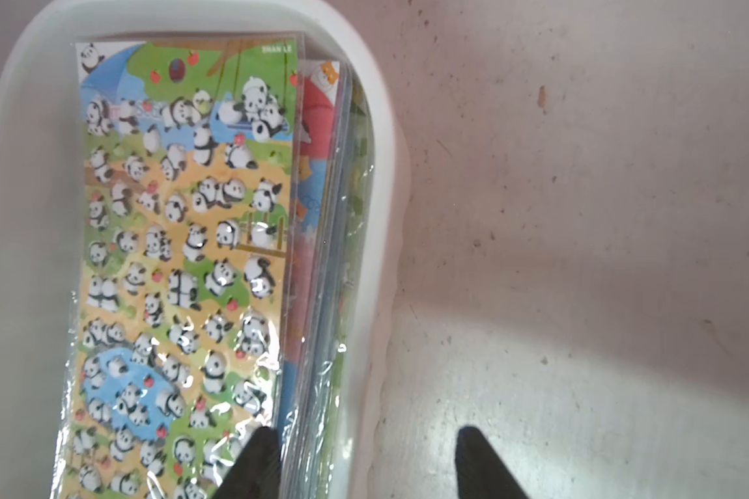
**Question:** What distance is the stickers at x=181, y=246 from the robot's fingertips, in millimeters?
**Answer:** Close to 113 millimeters.

**Question:** I'm aiming for the storage box at x=30, y=246: left or right from here?
**Answer:** Confirmed: left.

**Question:** Ignoring left-right and up-down, how far ahead of the fingers along the approach axis is the storage box at x=30, y=246, in millimeters?
**Answer:** 101 millimeters or so.

